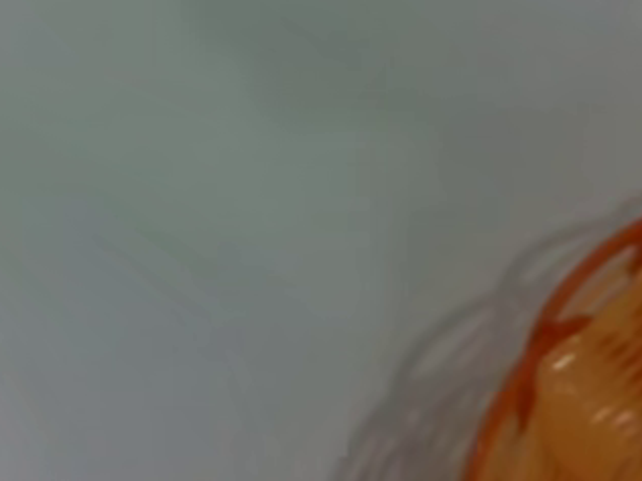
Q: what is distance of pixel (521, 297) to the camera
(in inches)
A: 10.0 inches.
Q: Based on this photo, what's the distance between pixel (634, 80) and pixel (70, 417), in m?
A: 0.143 meters.
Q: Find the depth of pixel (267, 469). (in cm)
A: 23.2 centimeters.
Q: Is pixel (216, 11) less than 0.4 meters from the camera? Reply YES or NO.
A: YES.
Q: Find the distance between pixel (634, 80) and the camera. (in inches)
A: 11.0 inches.
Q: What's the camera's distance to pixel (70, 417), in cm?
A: 23.1 centimeters.
